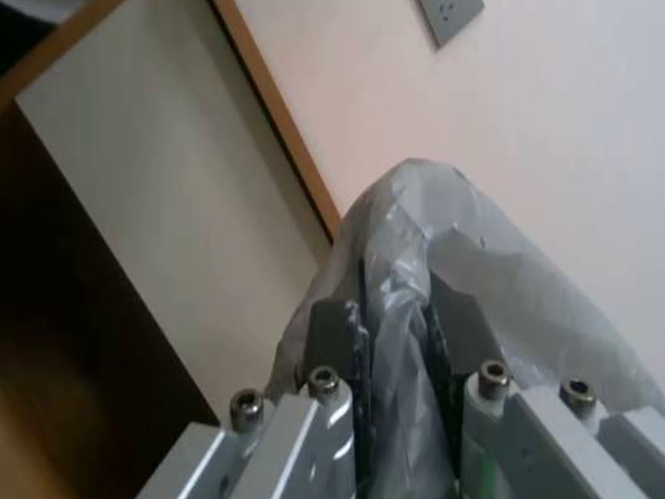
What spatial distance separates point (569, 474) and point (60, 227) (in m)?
0.696

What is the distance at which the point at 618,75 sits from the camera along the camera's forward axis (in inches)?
22.59

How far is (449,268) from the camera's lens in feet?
0.482

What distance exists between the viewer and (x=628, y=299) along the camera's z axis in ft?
2.063

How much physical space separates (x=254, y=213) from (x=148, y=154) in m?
0.087

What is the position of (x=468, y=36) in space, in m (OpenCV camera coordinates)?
(0.203, -0.236, 0.590)

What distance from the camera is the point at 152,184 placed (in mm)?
326

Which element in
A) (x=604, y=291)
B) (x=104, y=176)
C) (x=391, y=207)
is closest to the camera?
(x=391, y=207)

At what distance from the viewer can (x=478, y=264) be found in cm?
14.9

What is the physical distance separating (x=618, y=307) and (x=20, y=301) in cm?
86.7

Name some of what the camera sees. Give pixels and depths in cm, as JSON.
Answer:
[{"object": "bag", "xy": [473, 264], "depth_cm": 14.8}]

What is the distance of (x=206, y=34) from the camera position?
31.0cm

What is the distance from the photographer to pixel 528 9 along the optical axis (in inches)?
22.37

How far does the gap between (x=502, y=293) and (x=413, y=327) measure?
0.164 ft

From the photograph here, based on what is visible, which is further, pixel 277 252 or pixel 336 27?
pixel 336 27

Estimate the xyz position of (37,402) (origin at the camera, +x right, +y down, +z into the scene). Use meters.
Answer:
(-0.336, 0.132, 0.478)

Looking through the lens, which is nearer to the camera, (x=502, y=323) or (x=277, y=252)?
(x=502, y=323)

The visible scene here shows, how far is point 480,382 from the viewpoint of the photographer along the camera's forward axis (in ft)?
0.301
